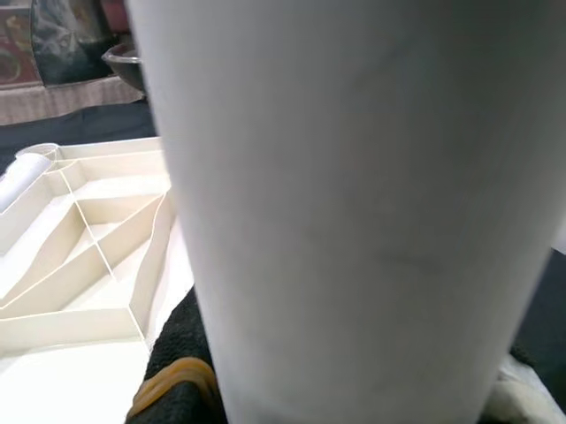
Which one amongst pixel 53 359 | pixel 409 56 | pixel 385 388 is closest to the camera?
pixel 409 56

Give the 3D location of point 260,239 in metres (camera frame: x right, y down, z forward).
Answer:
(-0.003, 0.004, 0.054)

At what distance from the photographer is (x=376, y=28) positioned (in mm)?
41

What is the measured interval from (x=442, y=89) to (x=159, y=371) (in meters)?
0.065

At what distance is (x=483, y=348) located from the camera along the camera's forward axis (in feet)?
0.201

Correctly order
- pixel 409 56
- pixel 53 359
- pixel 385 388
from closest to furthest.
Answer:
pixel 409 56
pixel 385 388
pixel 53 359

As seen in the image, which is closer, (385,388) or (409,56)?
(409,56)

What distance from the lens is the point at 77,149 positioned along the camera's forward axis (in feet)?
1.485

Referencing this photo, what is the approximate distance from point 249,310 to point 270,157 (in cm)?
2.8

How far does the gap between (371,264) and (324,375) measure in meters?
0.024

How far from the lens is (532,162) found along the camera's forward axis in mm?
47

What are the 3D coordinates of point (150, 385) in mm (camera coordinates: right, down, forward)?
(-24, 31, 63)

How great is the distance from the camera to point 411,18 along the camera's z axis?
4.0 cm

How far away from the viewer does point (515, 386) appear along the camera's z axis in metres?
0.064

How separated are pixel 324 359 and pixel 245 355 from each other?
0.048ft

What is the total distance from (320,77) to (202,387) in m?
0.058

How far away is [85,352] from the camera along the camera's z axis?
0.840 feet

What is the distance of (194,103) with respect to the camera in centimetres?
5.0

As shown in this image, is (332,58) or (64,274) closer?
(332,58)

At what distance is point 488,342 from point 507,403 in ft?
0.045

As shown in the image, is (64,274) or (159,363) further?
(64,274)

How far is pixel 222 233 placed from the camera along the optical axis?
0.188ft

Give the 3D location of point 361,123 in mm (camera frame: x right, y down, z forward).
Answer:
(10, -11, 45)
